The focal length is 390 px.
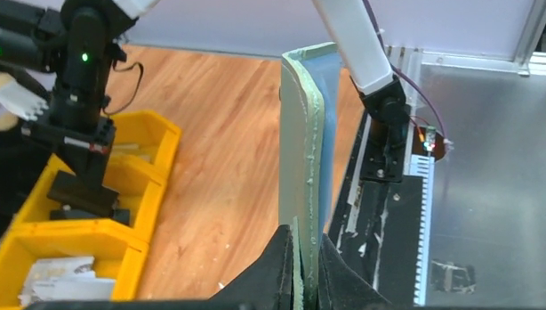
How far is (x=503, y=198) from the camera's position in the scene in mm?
541

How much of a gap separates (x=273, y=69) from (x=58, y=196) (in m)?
0.461

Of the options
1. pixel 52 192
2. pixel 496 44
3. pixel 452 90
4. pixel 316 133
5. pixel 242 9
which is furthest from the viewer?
pixel 242 9

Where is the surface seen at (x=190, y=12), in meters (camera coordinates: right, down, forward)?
(-0.209, -0.367, 1.022)

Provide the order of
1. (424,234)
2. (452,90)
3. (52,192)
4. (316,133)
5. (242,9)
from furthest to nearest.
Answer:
(242,9)
(452,90)
(52,192)
(424,234)
(316,133)

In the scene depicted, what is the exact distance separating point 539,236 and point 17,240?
71.9 cm

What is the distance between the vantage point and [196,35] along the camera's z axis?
1074 millimetres

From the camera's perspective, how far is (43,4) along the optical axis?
90.2 centimetres

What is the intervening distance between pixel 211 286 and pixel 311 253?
459mm

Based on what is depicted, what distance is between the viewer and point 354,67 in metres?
0.531

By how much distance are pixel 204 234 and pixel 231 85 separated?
1.114 feet

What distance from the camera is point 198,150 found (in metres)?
0.693

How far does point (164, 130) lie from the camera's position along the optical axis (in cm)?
69.5

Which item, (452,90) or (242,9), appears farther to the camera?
(242,9)

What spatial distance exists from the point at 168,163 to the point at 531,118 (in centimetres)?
62.7

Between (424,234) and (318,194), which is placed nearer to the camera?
(318,194)

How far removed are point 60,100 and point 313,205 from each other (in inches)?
18.96

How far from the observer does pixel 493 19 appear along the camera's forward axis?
0.775 metres

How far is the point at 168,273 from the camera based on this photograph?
0.546m

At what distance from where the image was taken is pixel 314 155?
0.101 m

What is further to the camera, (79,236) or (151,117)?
(151,117)

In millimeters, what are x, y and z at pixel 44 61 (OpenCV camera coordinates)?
(-258, -106, 462)

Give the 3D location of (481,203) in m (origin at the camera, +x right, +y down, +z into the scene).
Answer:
(0.310, 0.072, 0.541)
